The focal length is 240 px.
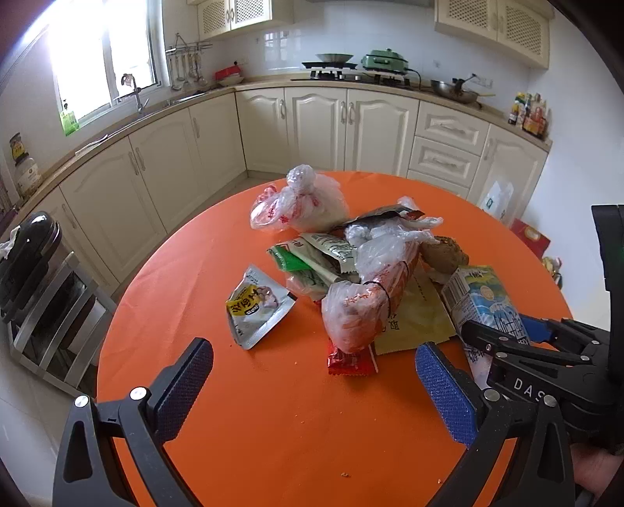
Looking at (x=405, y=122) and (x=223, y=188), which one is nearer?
(x=405, y=122)

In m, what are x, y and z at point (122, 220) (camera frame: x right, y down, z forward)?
(-1.023, -0.277, 1.027)

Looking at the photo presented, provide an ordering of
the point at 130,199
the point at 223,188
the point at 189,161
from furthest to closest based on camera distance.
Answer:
1. the point at 223,188
2. the point at 189,161
3. the point at 130,199

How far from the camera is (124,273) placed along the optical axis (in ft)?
3.724

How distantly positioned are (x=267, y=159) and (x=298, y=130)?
0.409 m

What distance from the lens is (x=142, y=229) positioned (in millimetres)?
1192

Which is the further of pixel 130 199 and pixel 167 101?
pixel 167 101

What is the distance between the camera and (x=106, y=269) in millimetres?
1005

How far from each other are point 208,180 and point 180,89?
3.257ft

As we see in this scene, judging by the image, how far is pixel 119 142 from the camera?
2.719 feet

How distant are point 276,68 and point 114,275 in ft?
6.884

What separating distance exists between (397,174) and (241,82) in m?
1.757

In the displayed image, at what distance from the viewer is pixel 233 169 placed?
1780mm

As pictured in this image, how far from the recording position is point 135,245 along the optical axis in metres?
1.171

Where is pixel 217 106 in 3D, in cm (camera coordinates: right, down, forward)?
(-64.6, -115.5, 133.8)

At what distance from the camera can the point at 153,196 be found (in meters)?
1.189

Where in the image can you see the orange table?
(272, 410)

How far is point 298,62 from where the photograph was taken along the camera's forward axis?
5.009 ft
